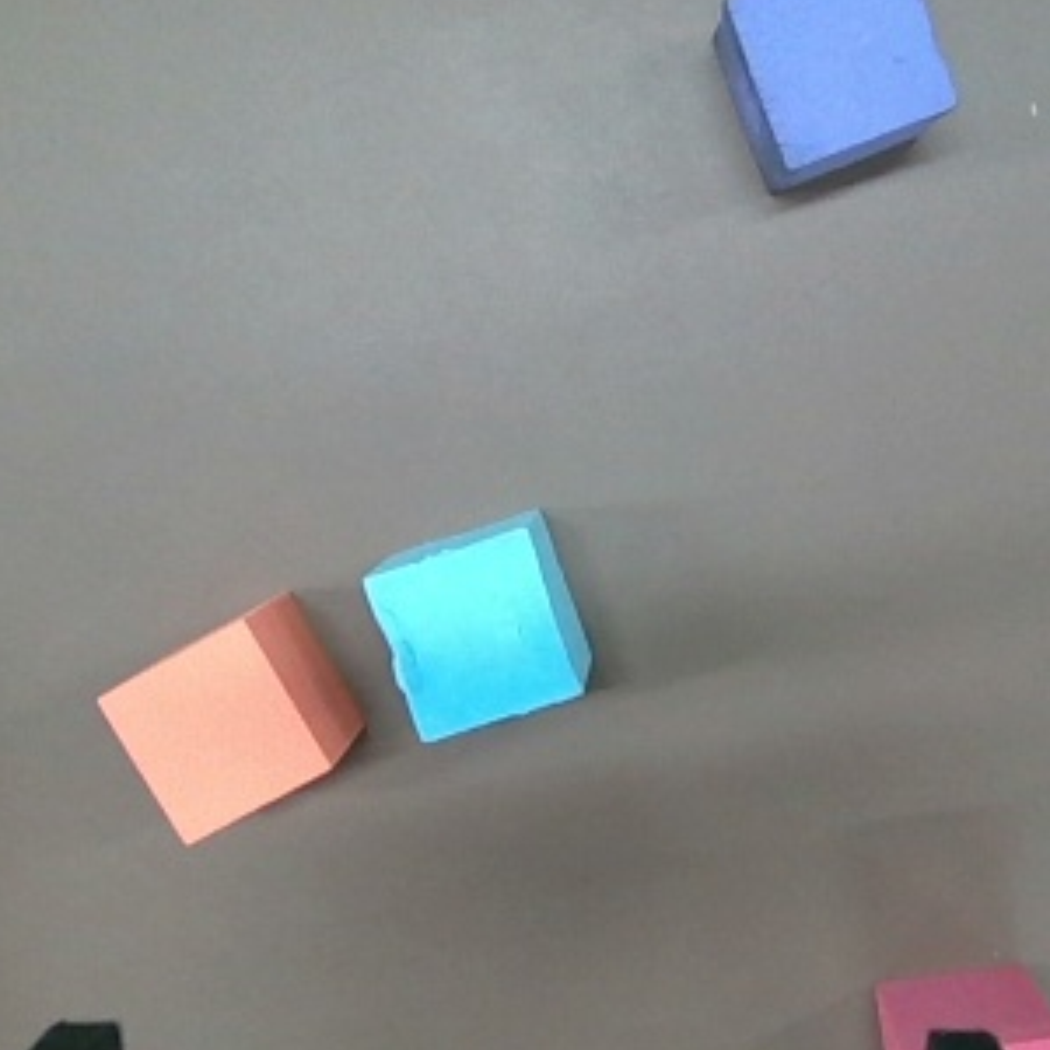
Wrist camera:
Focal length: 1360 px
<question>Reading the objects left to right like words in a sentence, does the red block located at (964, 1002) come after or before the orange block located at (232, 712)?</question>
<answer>after</answer>
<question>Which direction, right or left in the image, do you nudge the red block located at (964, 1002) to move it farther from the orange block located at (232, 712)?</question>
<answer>right</answer>
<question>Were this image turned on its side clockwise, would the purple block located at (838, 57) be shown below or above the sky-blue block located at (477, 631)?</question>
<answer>below</answer>
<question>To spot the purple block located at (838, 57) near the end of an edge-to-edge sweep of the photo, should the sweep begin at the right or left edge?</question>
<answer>left</answer>
